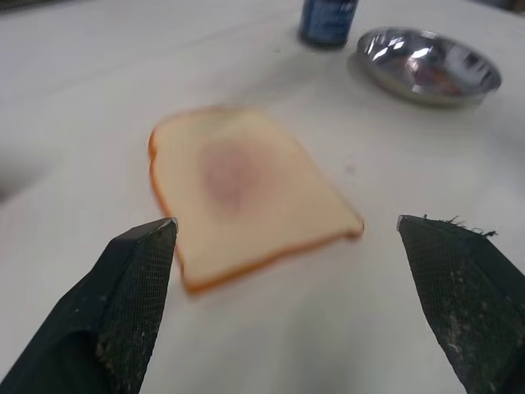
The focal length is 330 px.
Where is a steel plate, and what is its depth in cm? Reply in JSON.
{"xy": [428, 64], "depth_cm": 35.1}
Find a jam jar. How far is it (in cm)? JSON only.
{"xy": [327, 19], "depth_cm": 33.1}
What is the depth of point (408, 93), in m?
0.293
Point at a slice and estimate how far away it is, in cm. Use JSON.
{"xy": [245, 193], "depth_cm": 20.2}
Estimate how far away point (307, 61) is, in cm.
34.3
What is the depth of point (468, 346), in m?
0.068
